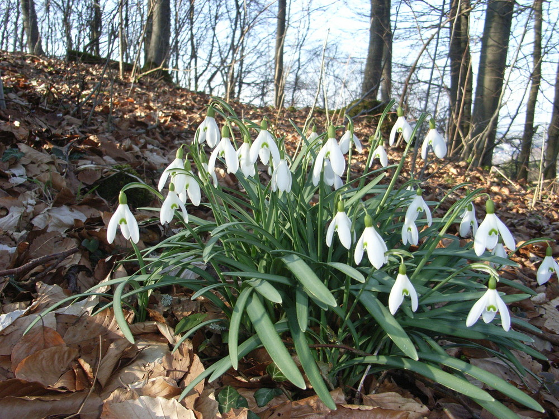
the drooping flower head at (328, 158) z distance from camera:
14 in
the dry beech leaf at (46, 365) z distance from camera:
13 in
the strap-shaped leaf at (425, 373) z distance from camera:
13 in
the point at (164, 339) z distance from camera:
15 in
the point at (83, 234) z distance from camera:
19 in
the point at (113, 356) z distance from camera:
14 in
